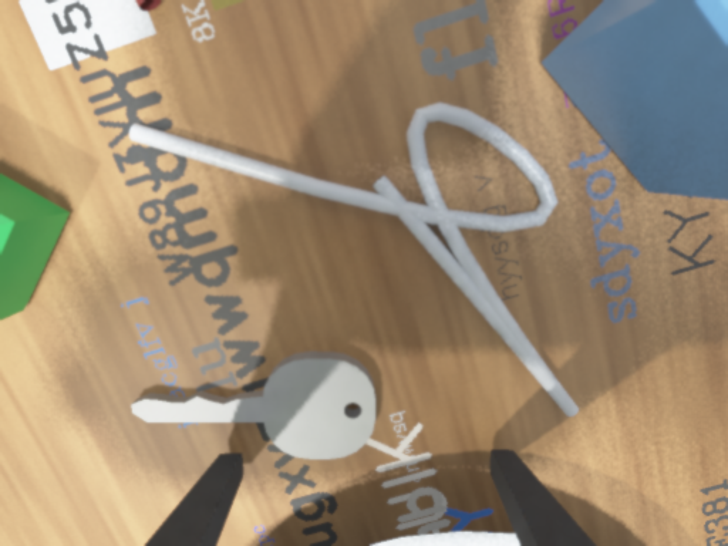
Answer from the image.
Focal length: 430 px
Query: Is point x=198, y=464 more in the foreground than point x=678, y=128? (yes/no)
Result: No
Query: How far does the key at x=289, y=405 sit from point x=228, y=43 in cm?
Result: 7.4
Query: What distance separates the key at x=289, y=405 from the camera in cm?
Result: 9.5
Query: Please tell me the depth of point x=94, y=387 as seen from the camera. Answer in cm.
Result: 9.7
